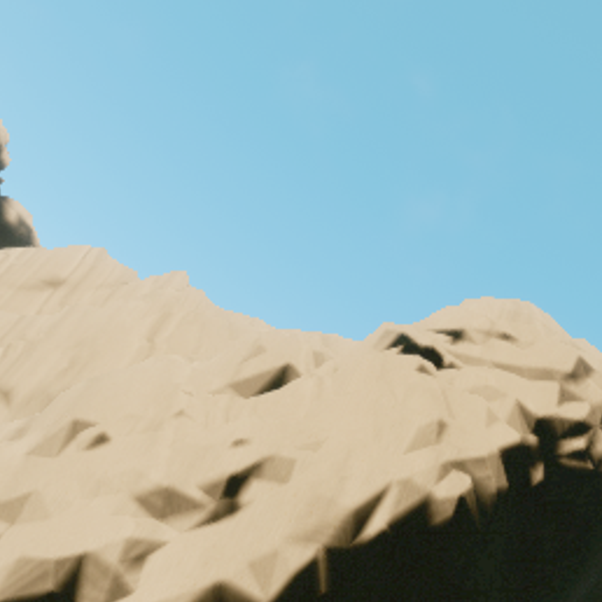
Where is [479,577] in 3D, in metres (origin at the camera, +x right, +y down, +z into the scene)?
(3.17, 4.59, 14.19)

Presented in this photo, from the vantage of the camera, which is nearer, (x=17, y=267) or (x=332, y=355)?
(x=332, y=355)

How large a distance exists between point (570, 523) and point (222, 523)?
291 inches

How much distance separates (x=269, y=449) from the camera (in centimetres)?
1484

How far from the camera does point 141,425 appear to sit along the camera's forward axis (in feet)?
52.8

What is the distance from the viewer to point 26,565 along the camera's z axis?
45.6 feet

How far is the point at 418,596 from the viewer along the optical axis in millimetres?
13645

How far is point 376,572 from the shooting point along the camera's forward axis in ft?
44.4

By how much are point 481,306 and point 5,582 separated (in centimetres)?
1232

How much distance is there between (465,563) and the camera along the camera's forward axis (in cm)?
1393

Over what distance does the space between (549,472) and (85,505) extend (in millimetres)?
9243

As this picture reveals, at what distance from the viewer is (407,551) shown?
13.5 metres

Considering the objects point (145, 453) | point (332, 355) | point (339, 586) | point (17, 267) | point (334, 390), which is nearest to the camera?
point (339, 586)

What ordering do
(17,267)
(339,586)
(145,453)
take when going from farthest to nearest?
(17,267), (145,453), (339,586)

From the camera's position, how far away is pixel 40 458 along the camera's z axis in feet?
52.5

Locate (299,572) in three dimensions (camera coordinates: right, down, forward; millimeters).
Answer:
(64, 4168, 13386)

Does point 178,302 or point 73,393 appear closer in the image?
point 73,393

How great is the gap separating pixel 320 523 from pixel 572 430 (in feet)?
21.9

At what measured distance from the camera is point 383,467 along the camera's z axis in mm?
13918

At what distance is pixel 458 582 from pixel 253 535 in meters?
3.55

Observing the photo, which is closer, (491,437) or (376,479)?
(376,479)

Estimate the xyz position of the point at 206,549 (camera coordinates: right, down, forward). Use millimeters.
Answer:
(-1478, 3896, 13784)

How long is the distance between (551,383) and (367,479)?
6069mm
